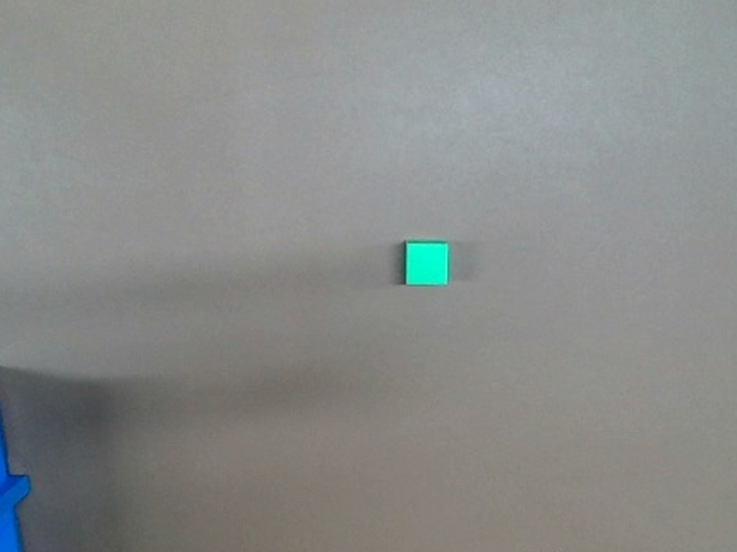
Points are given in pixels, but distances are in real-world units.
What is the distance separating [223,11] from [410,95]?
170mm

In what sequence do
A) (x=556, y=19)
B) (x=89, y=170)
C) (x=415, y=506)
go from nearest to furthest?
1. (x=556, y=19)
2. (x=89, y=170)
3. (x=415, y=506)

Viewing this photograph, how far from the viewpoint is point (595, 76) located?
0.568 metres

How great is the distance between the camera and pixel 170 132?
1.934 feet

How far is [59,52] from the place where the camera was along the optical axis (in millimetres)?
583

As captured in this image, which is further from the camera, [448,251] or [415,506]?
[415,506]

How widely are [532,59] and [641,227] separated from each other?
0.570 feet

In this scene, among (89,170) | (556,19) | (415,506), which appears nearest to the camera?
(556,19)

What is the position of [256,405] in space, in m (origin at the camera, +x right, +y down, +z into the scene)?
(-0.107, 0.124, 0.627)

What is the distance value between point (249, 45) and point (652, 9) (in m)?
0.335

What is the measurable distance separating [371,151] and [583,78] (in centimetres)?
18.9

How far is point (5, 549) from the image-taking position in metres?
0.624

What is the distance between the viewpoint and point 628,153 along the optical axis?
1.891ft

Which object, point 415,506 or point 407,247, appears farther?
point 415,506

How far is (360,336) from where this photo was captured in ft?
2.008

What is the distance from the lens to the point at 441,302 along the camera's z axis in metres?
0.604

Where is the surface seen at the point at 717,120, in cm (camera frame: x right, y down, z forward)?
(29.7, -13.2, 56.9)

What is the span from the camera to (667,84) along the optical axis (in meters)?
0.566

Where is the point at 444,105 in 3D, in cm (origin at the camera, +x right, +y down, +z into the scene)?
(6.5, -14.4, 57.6)

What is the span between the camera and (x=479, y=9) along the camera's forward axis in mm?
563

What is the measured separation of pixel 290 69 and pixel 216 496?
1.335 ft

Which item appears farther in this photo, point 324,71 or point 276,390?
point 276,390

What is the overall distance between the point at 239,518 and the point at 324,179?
1.126 feet
